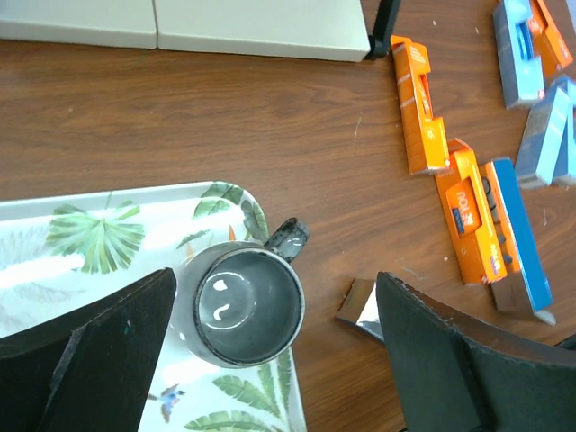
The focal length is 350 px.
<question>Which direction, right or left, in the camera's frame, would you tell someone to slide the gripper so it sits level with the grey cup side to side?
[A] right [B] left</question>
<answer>[B]</answer>
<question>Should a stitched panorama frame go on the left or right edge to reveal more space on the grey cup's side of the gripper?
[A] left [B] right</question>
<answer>[A]</answer>
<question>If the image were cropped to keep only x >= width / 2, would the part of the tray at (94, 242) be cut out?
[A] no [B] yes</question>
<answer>[B]</answer>
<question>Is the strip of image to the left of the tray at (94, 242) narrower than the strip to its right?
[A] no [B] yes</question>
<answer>[B]</answer>
